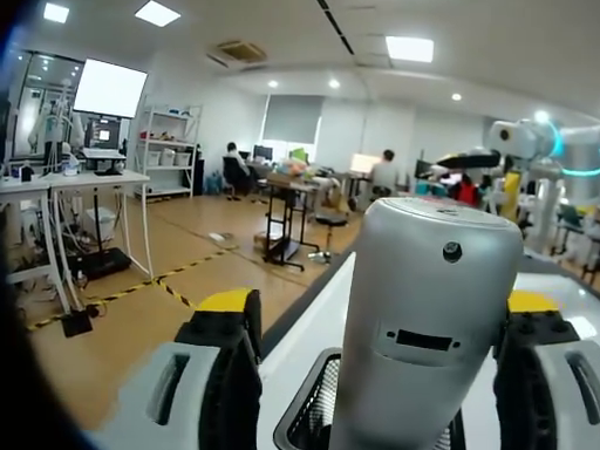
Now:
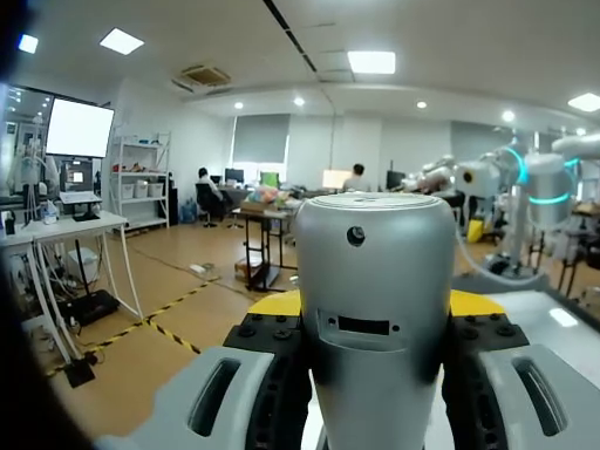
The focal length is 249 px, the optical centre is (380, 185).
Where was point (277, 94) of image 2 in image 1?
[312, 75]
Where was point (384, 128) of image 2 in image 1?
[418, 117]
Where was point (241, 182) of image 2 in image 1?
[270, 159]
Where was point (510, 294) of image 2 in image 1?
[536, 277]
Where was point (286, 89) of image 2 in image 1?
[322, 71]
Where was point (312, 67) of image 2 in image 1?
[349, 50]
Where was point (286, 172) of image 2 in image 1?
[315, 154]
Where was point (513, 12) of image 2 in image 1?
[551, 9]
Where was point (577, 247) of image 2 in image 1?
[598, 257]
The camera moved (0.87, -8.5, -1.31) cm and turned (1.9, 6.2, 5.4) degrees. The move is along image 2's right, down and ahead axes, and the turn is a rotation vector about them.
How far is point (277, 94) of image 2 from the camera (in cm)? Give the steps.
Match in image 1: (312, 75)
Lens distortion: too large to triangulate
Depth by eye ~ 394.6 cm
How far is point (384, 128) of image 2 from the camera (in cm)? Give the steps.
Match in image 1: (418, 117)
Lens distortion: small
Without the rotation = (418, 117) rotated by (-1.9, -6.2, -5.4) degrees = (385, 124)
Disparity in y = 124 - 128 = -4 px, too small to triangulate
Depth by eye ~ 469.5 cm
